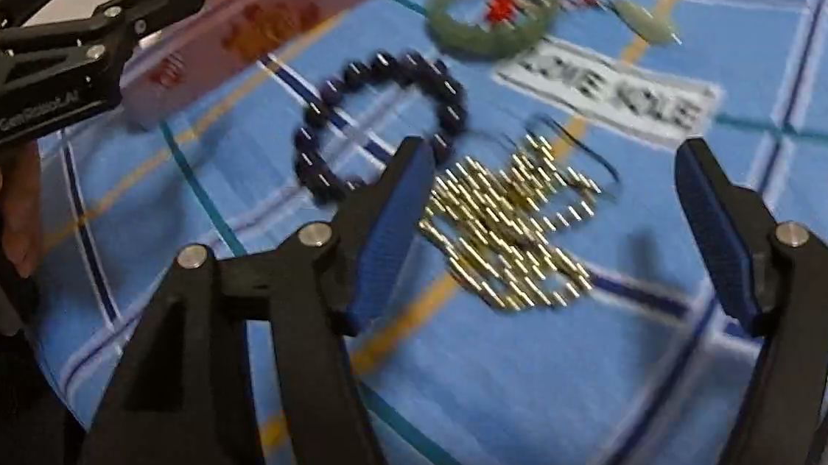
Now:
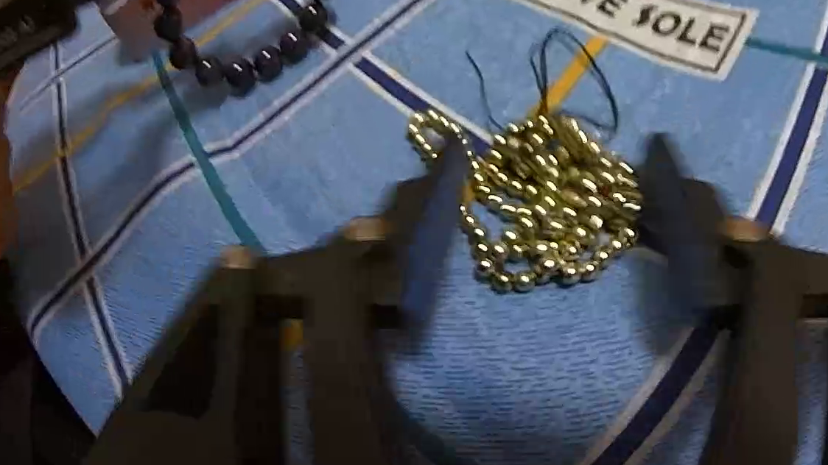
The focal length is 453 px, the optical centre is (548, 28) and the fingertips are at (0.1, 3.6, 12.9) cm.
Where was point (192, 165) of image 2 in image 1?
[219, 240]
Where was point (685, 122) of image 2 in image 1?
[661, 193]
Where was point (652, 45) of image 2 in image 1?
[629, 124]
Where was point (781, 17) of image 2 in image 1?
[746, 92]
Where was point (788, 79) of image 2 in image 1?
[750, 150]
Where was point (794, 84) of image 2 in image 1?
[754, 155]
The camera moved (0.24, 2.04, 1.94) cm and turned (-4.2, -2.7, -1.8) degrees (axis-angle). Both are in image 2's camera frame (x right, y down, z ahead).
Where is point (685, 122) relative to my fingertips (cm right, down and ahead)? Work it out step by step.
Same point in image 1: (661, 193)
Lens distortion: too large to triangulate
Depth ≈ 13.1 cm
Right of the camera ≈ 4.2 cm
Down from the camera ≈ 2.8 cm
Offset = (right, down, depth) − fingertips = (4.2, 2.8, 13.1) − (0.1, 3.6, 12.9) = (4.1, -0.8, 0.2) cm
Is that point where the fingertips would close? maybe
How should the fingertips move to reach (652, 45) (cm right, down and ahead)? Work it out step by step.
Same point in image 1: (629, 124)
Lens distortion: small
Without the rotation = (629, 124) rotated by (4.2, 2.7, 1.8) degrees = (647, 93)
Parallax in y = 93 − 45 = 48 px
Pixels from centre = 93 − 28 = 65 px
Depth = (focal length × move down − pixels from centre × move ahead) ÷ parallax = (453 × 2.04 − 65 × 1.94) ÷ 48 = (924.12 − 126.1) ÷ 48 = 798.02 ÷ 48 = 16.6 cm
Right of the camera = (x − centre x) × depth ÷ focal length = (652 − 548) × 16.6 ÷ 453 = 3.8 cm
Down from the camera = (y − centre y) × depth ÷ focal length = (45 − 28) × 16.6 ÷ 453 = 0.6 cm
Offset = (right, down, depth) − fingertips = (3.8, 0.6, 16.6) − (0.1, 3.6, 12.9) = (3.7, -3.0, 3.7) cm
Is that point where the fingertips would close? no
